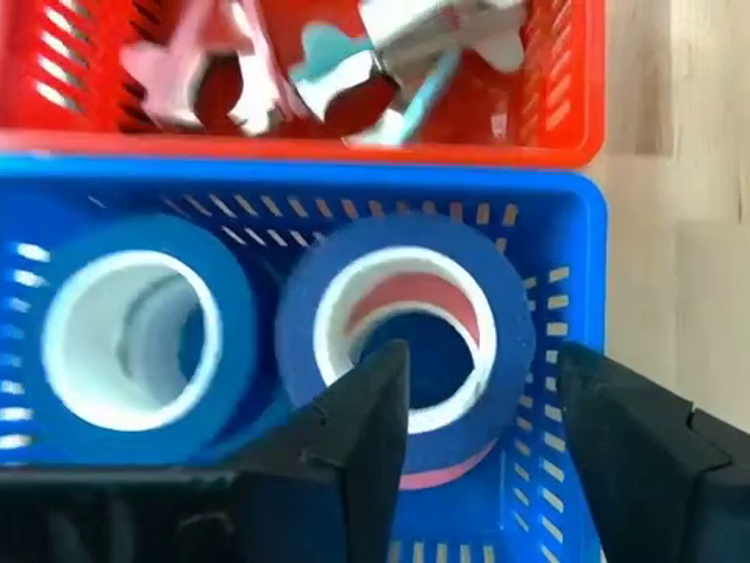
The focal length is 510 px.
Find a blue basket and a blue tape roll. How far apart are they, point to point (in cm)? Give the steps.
Blue basket: pixel (508, 515), depth ≈ 15.6 cm
Blue tape roll: pixel (147, 311), depth ≈ 14.3 cm
Gap in the image plane ≈ 12.2 cm
Depth gap = 15.6 − 14.3 = 1.3 cm
Total distance = √(gap in the image plane² + depth gap²) = √(12.2² + 1.3²) = 12.3 cm
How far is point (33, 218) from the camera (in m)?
0.129
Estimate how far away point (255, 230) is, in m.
0.148
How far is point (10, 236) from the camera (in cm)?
12.5
